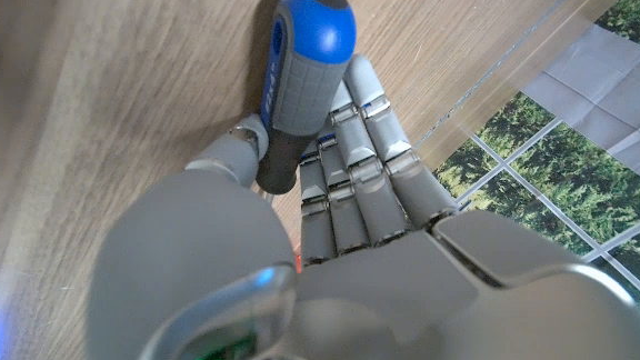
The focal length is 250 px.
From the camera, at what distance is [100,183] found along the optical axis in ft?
0.290

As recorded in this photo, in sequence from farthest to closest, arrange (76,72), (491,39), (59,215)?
1. (491,39)
2. (59,215)
3. (76,72)

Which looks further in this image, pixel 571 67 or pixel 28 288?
pixel 571 67

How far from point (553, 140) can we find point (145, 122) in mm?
662

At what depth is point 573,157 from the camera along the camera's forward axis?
0.471m

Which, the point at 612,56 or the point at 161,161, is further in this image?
the point at 612,56

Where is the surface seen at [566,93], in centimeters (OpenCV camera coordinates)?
(48.1, -15.4, 49.3)

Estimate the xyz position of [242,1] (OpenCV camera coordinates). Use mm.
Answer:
(-24, -50, 77)

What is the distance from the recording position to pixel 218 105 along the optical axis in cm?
9.4

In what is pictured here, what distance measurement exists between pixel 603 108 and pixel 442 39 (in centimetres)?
54.8

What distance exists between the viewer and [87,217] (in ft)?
0.309

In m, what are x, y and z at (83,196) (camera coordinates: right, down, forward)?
(-0.085, 0.005, 0.088)

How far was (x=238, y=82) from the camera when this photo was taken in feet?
0.304

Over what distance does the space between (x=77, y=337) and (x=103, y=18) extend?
168 mm

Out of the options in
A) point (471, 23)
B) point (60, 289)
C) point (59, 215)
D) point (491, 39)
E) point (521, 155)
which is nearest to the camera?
point (59, 215)

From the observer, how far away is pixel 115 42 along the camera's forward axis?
66mm

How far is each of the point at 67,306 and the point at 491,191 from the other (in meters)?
0.648

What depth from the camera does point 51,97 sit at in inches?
2.59

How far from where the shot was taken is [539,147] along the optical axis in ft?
1.653

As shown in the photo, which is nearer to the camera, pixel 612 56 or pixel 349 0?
pixel 349 0

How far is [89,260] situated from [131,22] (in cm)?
9.8

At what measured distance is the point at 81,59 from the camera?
6.4 cm

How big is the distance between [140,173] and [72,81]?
0.036 metres
